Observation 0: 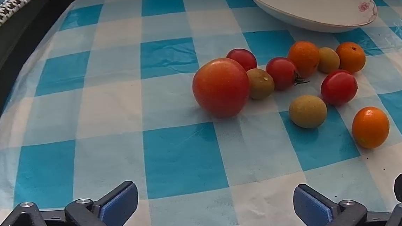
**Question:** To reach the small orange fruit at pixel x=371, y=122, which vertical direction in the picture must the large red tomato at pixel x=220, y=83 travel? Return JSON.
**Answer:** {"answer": "down"}

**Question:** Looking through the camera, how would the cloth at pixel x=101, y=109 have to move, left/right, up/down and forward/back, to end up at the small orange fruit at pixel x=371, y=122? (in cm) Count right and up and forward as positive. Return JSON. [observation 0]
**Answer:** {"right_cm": 21.6, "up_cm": -1.2, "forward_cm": -3.0}

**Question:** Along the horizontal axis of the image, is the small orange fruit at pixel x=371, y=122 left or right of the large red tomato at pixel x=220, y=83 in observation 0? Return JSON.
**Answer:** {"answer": "right"}

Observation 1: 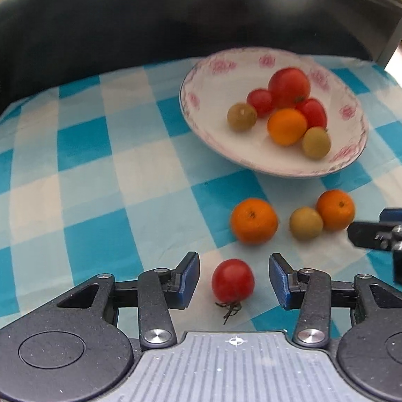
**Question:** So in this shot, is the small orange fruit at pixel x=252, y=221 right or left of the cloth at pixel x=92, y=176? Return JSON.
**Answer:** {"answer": "right"}

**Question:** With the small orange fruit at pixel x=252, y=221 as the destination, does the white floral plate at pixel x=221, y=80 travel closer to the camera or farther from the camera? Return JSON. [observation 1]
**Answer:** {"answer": "closer"}

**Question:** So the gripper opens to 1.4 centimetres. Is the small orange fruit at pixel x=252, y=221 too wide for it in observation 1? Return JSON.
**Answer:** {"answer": true}

